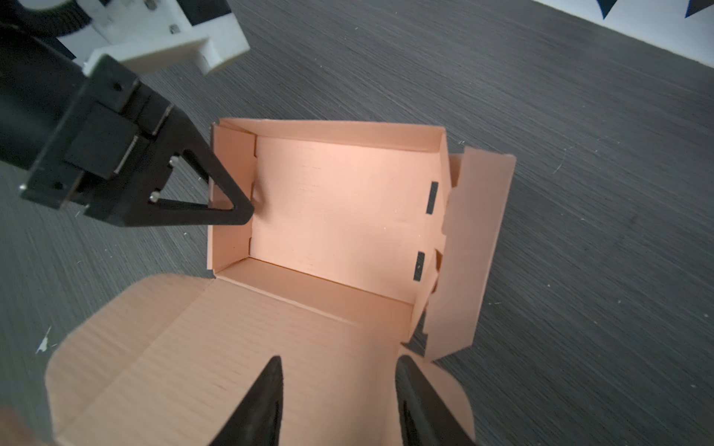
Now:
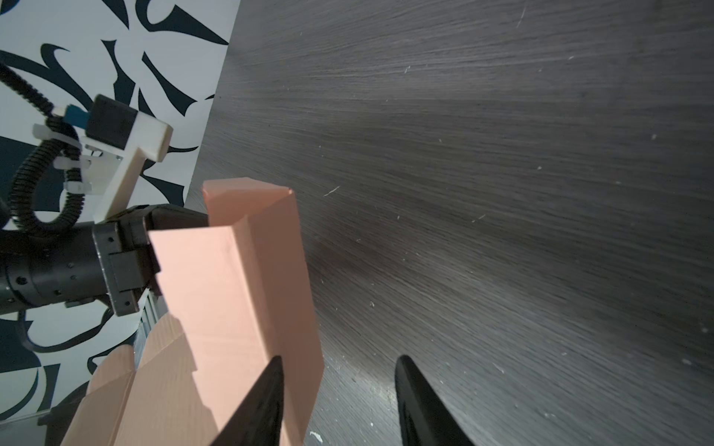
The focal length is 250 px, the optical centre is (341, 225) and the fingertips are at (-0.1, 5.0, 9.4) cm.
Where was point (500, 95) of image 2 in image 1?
[532, 214]
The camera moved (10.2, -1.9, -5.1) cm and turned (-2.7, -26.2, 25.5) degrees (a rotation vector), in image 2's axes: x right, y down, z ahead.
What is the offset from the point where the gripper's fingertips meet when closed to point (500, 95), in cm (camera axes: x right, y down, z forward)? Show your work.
In image 1: (532, 214)
Lens distortion: small
Without the rotation = (532, 214) rotated by (2.7, 26.2, -25.5) degrees = (787, 8)
Shift in x = 787 - 500 = 287 px
Pixels from centre = 787 - 341 = 446 px
Depth = (focal length * move right - pixels from centre * move ahead) / shift = (250 * 10.2 - 446 * (-5.1)) / 287 = (2550 - (-2274.6)) / 287 = 4824.6 / 287 = 16.8 cm
Right of the camera ≈ 10.8 cm
Down from the camera ≈ -8.2 cm
From the fingertips = (right, down, depth) - fingertips = (10.8, -8.2, 16.8) - (-0.1, 5.0, 9.4) = (10.9, -13.2, 7.4) cm
Between the fingers? no
